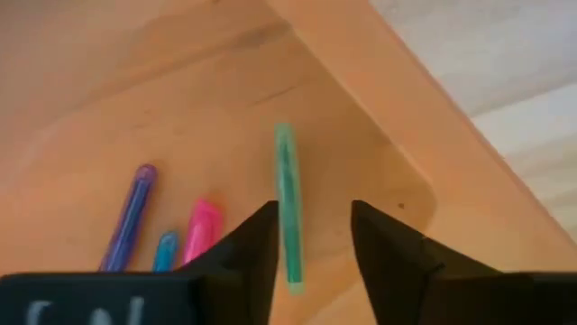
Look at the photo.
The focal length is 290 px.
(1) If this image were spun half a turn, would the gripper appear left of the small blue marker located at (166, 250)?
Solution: yes
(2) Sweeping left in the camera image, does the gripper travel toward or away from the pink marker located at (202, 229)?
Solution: toward
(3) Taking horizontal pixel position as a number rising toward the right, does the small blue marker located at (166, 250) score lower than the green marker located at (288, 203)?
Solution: yes
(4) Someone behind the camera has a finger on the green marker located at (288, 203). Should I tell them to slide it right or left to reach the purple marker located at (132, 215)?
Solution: left
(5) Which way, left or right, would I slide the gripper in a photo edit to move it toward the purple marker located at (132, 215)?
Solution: left
